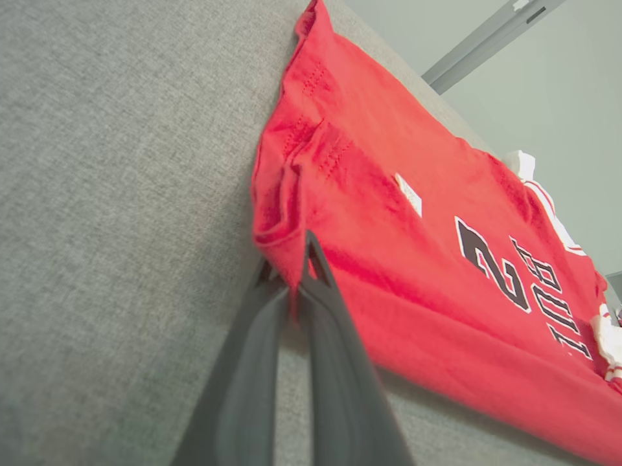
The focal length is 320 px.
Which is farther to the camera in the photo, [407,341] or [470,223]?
[470,223]

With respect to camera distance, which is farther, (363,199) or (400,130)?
(400,130)

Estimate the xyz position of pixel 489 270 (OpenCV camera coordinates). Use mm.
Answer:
(111, 23, 208)

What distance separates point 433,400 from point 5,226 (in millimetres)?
176

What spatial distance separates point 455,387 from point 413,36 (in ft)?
2.174

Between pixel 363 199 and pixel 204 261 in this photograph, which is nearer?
pixel 204 261

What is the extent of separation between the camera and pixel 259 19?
0.177 m

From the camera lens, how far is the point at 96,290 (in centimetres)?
8.4

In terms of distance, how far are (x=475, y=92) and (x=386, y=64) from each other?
1.747 feet

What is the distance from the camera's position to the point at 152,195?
0.102 m

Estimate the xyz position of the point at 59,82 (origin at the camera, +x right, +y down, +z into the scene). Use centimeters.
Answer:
(-8.3, -5.0, 9.4)

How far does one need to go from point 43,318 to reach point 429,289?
0.150 meters

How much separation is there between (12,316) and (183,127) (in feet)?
0.266

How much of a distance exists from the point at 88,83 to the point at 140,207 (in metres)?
0.049

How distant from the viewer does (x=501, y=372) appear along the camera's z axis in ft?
0.531

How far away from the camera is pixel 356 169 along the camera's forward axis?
16.1 cm

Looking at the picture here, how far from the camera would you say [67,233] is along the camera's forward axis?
83 millimetres

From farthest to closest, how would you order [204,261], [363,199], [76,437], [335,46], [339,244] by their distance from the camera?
[335,46], [363,199], [339,244], [204,261], [76,437]

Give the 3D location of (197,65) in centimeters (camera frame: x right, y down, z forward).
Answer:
(-5.0, -7.5, 13.3)

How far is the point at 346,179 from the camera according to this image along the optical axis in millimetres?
157

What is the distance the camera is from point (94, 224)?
8.8 cm

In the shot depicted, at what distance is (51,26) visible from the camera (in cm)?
9.9

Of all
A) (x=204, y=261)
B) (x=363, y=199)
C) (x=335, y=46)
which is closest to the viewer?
(x=204, y=261)
